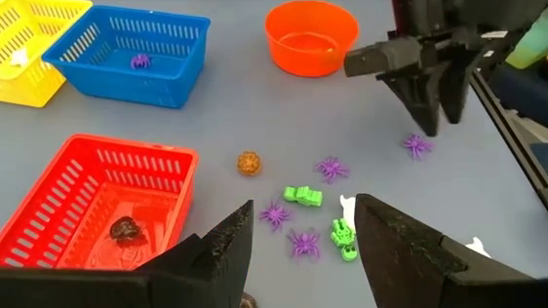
Q: Depth reading at pixel [76, 68] (inches)? Digits only.
A: 12.6
Q: Report the point-to-point distance between pixel [509, 282] and pixel [76, 68]. (Unit: inches) Digits only.
A: 14.9
Q: Find which of pixel [438, 56] and pixel [29, 96] lies farther from the camera.
A: pixel [29, 96]
Q: How far is pixel [397, 177] to pixel [210, 166] (inches)? Digits only.
A: 7.4
Q: Compute the depth difference, pixel [397, 177] minus pixel [460, 22]. (Unit: inches) Digits only.
A: 2.2
